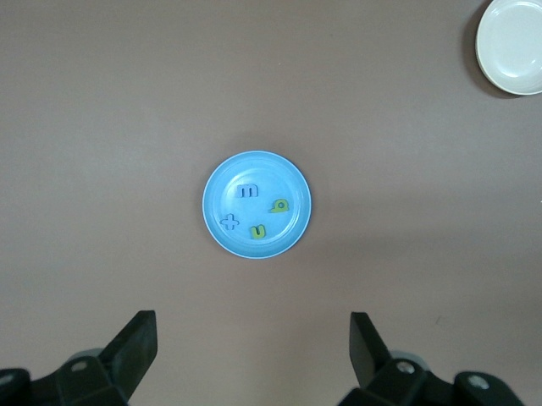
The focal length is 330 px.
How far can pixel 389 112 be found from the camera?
62.6 cm

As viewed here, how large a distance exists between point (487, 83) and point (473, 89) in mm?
29

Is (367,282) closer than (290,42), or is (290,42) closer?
(290,42)

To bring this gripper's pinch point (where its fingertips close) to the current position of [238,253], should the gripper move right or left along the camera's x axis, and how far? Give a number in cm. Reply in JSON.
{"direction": "left", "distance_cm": 5.5}

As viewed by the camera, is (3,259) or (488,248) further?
(488,248)

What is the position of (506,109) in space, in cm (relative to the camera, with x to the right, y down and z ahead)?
(45.7, -19.1, 64.0)

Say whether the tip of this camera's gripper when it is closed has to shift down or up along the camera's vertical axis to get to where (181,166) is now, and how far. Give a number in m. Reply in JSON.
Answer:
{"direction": "up", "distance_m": 0.138}

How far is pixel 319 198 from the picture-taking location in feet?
2.078

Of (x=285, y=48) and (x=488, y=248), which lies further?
(x=488, y=248)

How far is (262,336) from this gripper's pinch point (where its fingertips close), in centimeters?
52.7

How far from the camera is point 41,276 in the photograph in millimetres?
616

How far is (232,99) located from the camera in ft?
1.992

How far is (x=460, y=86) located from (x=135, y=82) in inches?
24.19

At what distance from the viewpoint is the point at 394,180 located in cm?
63.9

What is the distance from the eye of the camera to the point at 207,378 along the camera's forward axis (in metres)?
0.655

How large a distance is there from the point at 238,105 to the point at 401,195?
360mm

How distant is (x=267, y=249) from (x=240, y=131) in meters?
0.226

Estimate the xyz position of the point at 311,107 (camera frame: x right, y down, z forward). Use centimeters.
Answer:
(7.1, -18.6, 61.7)

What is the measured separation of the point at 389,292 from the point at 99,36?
2.395 feet

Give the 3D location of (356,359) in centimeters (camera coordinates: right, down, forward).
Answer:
(3.4, 6.4, 13.6)

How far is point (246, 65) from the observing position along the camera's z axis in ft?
1.977

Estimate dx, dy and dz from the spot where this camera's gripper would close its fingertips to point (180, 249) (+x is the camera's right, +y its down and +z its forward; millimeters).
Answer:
(-167, 21, 463)

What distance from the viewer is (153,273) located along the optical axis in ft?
2.061

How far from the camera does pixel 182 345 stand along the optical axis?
2.117 ft

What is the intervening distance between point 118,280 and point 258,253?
0.275m
